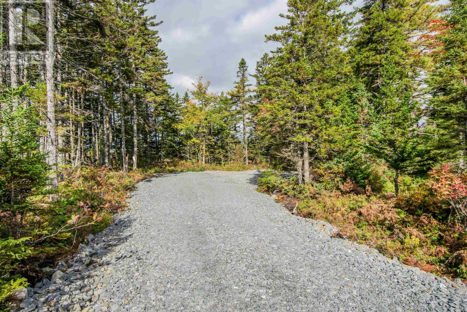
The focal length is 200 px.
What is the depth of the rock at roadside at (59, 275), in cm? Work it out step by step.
Opposite edges: (51, 277), (66, 277)
Physical span ≈ 30.1 cm
Apparent span = 66 - 51 = 15 px
Depth = focal length × physical span / apparent span = 200 × 30.1 / 15 = 401.3 cm
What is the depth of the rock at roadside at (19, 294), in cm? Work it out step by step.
Opposite edges: (11, 295), (27, 295)
Physical span ≈ 25.9 cm
Apparent span = 27 - 11 = 16 px
Depth = focal length × physical span / apparent span = 200 × 25.9 / 16 = 323.8 cm
